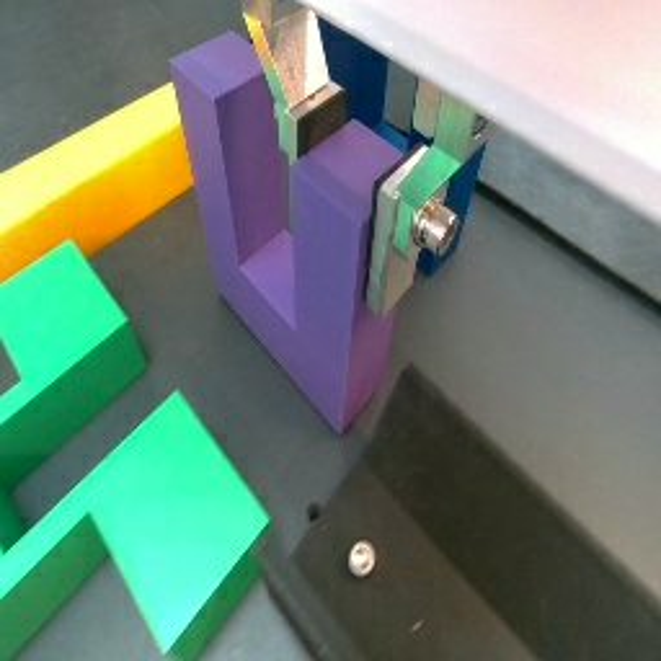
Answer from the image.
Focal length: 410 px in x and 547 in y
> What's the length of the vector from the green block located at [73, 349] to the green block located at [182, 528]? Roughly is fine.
About 85 mm
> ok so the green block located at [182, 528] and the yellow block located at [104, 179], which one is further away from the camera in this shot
The yellow block
